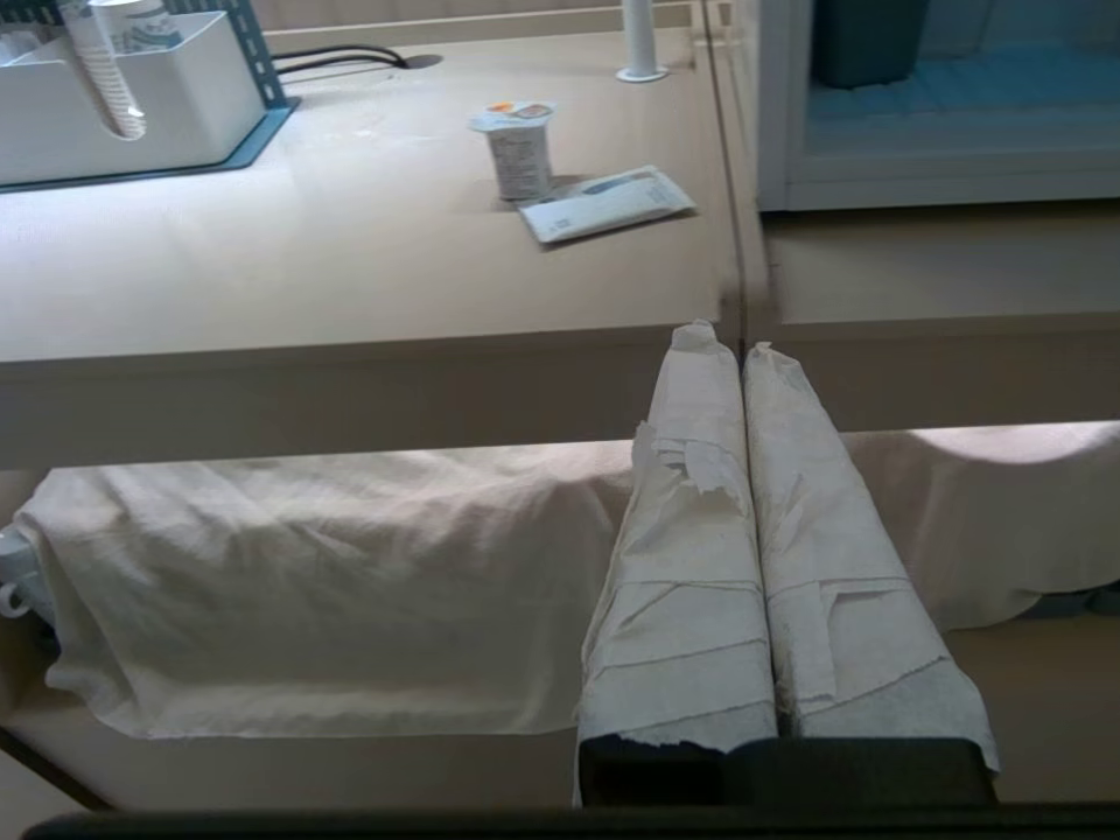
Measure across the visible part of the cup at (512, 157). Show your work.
Physical size ~ 7.7 cm
Endpoints: (512, 103), (512, 202)
Size in the image = 202 - 103 = 99 px
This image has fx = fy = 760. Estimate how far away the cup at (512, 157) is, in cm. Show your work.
Depth = focal length * physical size / size in the image = 760 * 7.7 / 99 = 59.1 cm
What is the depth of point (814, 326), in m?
0.473
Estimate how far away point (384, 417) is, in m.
0.521
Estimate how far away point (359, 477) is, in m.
0.828
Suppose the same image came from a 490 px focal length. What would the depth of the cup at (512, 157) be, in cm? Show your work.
Depth = focal length * physical size / size in the image = 490 * 7.7 / 99 = 38.1 cm
